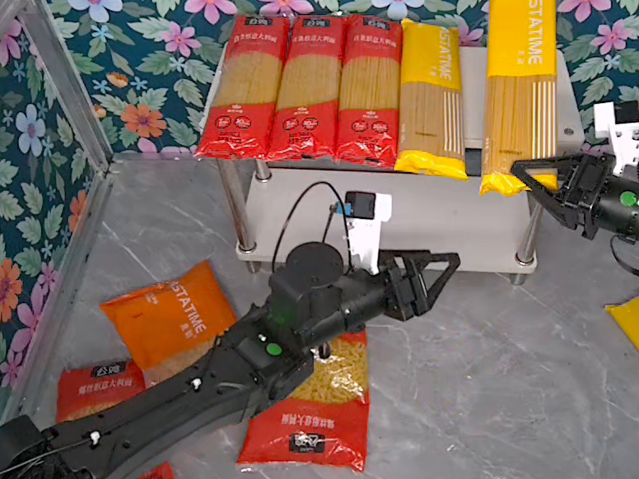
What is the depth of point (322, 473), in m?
0.85
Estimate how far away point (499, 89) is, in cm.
70.9
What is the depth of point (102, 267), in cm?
107.7
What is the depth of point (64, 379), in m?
0.91
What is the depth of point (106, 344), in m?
0.97
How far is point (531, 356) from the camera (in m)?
0.96
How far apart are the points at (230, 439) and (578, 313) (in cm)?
59.1
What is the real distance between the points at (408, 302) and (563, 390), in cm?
42.3
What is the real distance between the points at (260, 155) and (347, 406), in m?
0.40
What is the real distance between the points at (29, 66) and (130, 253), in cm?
36.1
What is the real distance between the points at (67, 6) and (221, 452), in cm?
76.0
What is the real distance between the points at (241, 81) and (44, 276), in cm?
57.3
